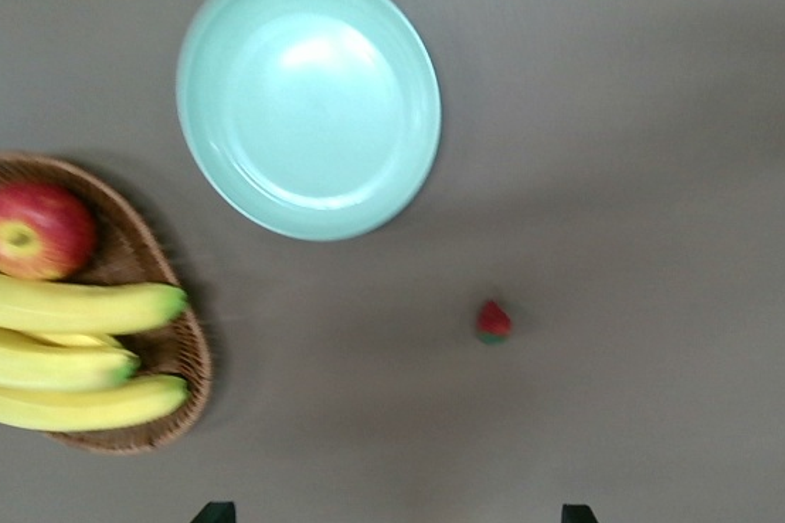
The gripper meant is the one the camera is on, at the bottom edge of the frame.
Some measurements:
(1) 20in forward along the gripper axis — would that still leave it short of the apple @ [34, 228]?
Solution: no
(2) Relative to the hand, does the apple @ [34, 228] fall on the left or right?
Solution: left
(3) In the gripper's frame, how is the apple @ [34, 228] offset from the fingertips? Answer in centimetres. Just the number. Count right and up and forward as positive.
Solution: (-29, 10, 25)
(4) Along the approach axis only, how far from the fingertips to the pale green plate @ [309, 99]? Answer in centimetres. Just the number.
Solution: 28
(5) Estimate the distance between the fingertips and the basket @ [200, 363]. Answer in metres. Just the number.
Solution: 0.39
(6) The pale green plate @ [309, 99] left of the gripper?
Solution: yes
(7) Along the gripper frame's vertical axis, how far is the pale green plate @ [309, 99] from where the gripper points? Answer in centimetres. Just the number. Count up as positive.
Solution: 20
